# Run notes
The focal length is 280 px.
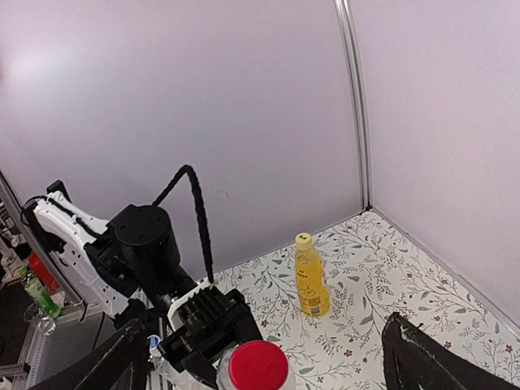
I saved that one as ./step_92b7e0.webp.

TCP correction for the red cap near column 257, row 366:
0.003 meters to the left / 0.042 meters down
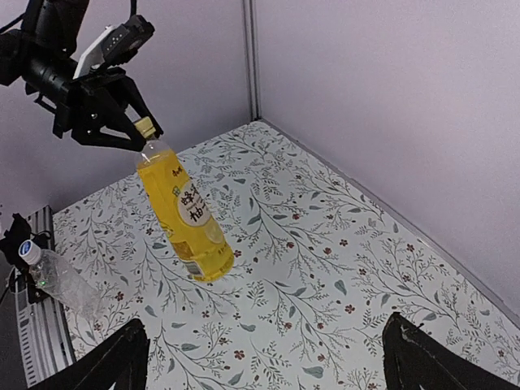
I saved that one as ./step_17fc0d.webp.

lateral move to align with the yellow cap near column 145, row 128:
0.119 meters to the left
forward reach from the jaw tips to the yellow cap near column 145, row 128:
0.205 meters
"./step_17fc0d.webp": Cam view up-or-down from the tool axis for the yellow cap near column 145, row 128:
Up
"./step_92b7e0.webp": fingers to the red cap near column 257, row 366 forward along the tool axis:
0.010 meters
